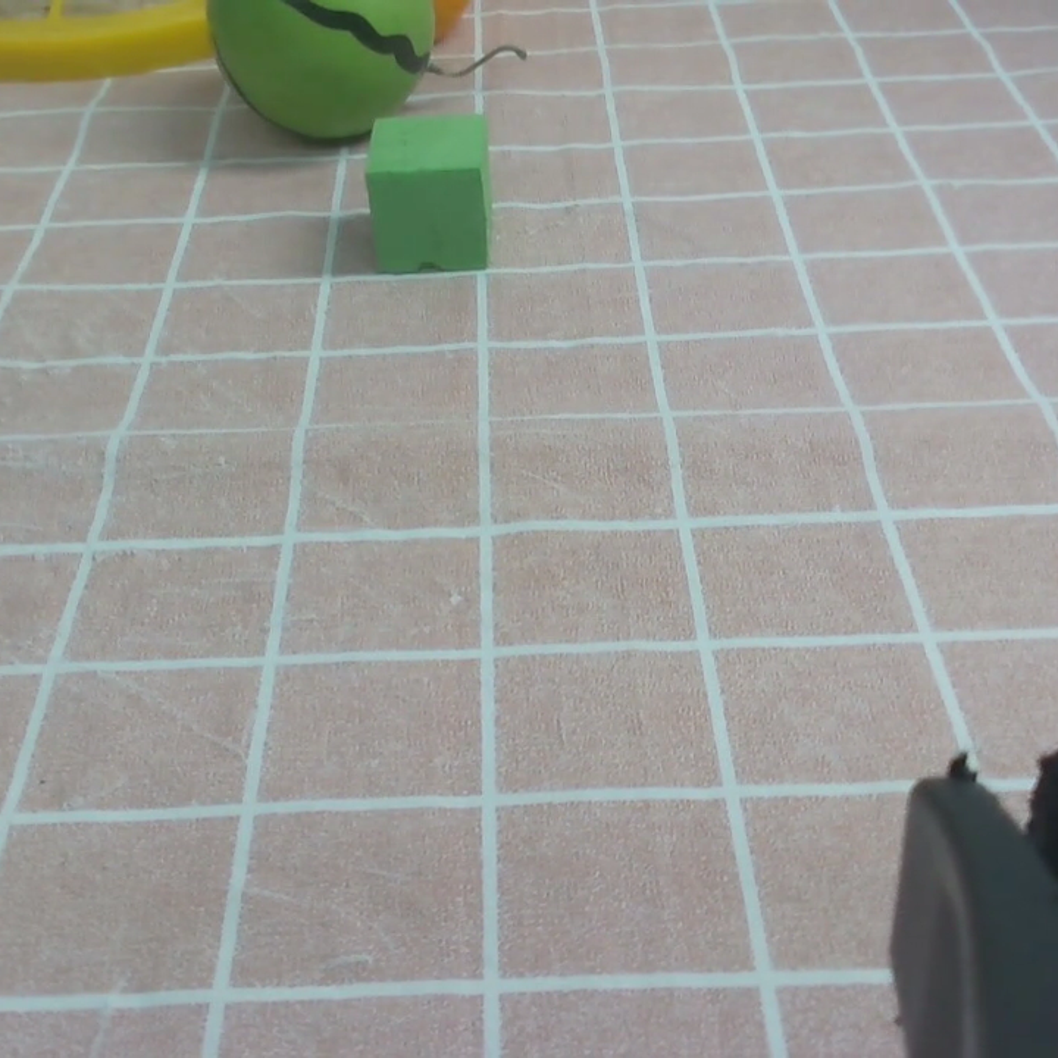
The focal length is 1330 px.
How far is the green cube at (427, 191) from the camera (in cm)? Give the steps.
Physical size ≈ 4.6 cm
Edge pixels: (426, 117), (430, 271)
Size in pixels = √((430 - 426)² + (271 - 117)²) = 154 px
Depth = focal length × physical size / size in pixels = 1330 × 4.6 / 154 = 39.7 cm
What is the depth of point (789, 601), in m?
0.311
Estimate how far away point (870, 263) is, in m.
0.415
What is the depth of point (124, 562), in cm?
32.9
